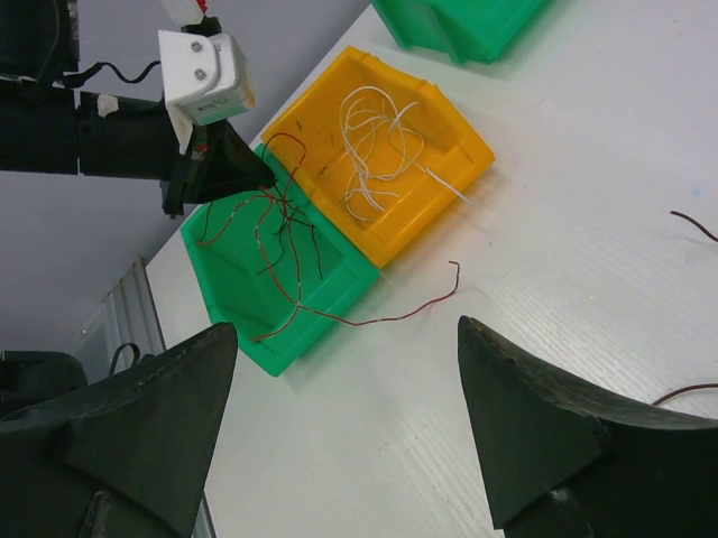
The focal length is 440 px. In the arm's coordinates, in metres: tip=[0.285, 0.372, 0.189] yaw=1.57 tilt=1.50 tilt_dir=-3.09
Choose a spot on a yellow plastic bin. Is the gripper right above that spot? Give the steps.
Yellow plastic bin: pixel (457, 156)
Going straight down, the gripper lands at: (505, 433)
Error right in the image: about 0.017 m (measured parallel to the ground, though from here the point appears left of the landing spot)
Error up in the image: about 0.182 m
Image right, in the arm's axes = (cos(yaw), sin(yaw)) = (cos(1.57), sin(1.57)) = (0.001, 1.000)
Image up, in the arm's axes = (-sin(yaw), cos(yaw)) = (-1.000, 0.001)
Move = error right * image right + error up * image up = 0.017 * (0.001, 1.000) + 0.182 * (-1.000, 0.001) = (-0.182, 0.017) m
New position = tip + move = (0.285, 0.372) + (-0.182, 0.017) = (0.103, 0.389) m
Distance to move = sqrt((-0.182)^2 + 0.017^2) = 0.183 m
Lined up (within 0.02 m)? 0.183 >= 0.02, so no
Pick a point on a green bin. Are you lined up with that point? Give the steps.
Green bin: pixel (240, 291)
Going straight down, the gripper lands at: (505, 433)
Error right in the image: about -0.202 m
Error up in the image: about 0.146 m
Image right, in the arm's axes = (cos(yaw), sin(yaw)) = (cos(1.57), sin(1.57)) = (0.001, 1.000)
Image up, in the arm's axes = (-sin(yaw), cos(yaw)) = (-1.000, 0.001)
Move = error right * image right + error up * image up = -0.202 * (0.001, 1.000) + 0.146 * (-1.000, 0.001) = (-0.146, -0.202) m
New position = tip + move = (0.285, 0.372) + (-0.146, -0.202) = (0.139, 0.170) m
Distance to move = sqrt((-0.146)^2 + (-0.202)^2) = 0.249 m
Lined up (within 0.02 m)? 0.249 >= 0.02, so no
